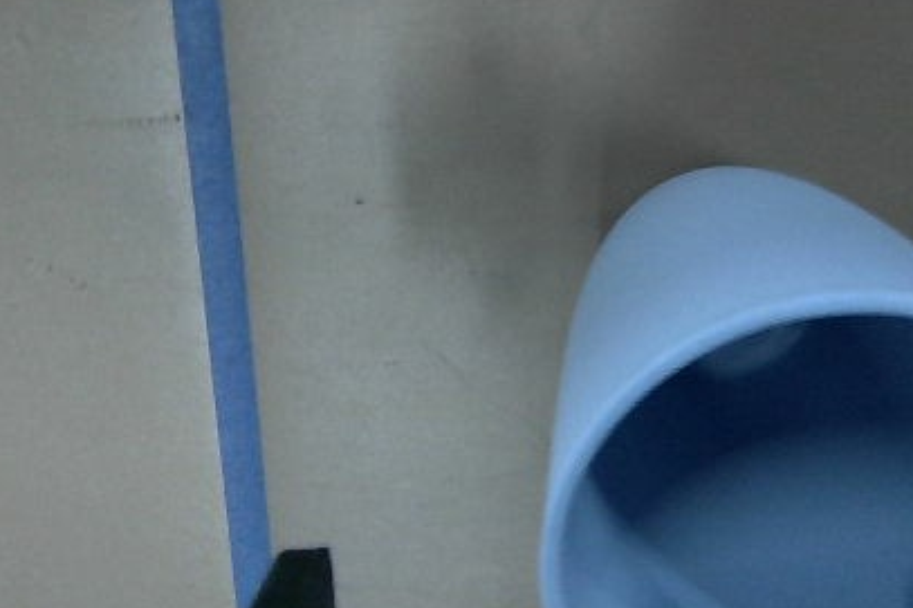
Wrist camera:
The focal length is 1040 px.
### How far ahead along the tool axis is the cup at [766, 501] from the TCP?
1.5 inches forward.

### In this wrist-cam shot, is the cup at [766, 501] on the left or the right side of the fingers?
Going by the photo, right.

